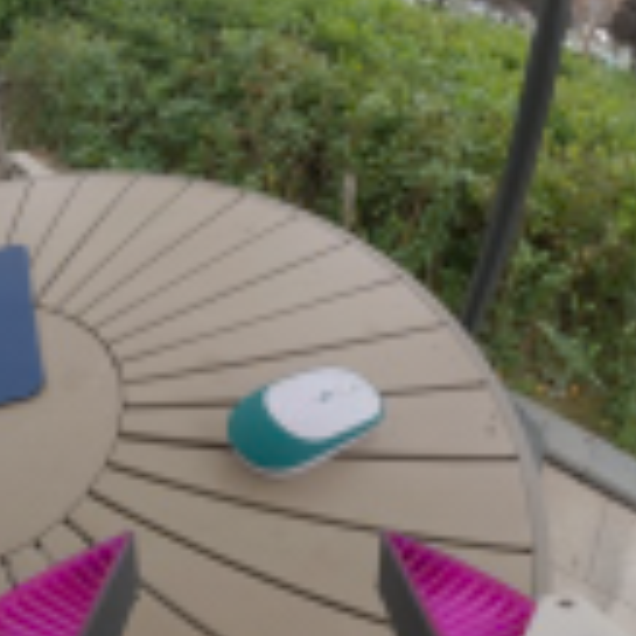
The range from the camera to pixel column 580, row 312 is 140 centimeters.
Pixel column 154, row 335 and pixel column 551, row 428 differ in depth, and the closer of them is pixel column 154, row 335.
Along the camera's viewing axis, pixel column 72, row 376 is 33 centimeters out.
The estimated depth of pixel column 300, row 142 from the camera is 174 centimeters.
